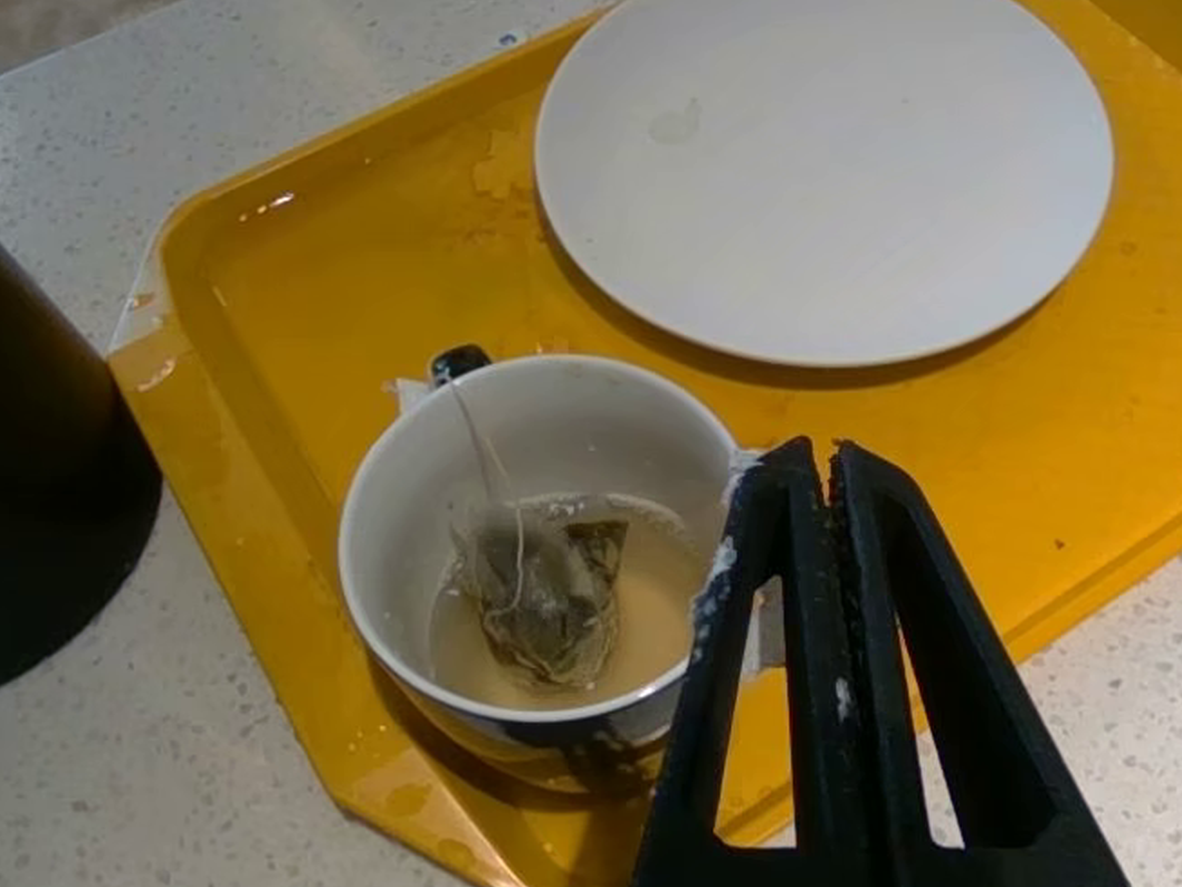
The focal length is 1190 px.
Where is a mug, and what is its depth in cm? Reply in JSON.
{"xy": [596, 426], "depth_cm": 28.9}
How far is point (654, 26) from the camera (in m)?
0.449
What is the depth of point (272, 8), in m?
0.484
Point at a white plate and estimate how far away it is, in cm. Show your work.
Position in the image: (829, 149)
Edges: (536, 158), (1112, 158)
Span in the image = 1112 - 536 = 576 px
Real span ≈ 20.3 cm
Distance from the camera = focal length · real span / span in the image = 1190 · 20.3 / 576 = 41.9 cm
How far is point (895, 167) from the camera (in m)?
0.427
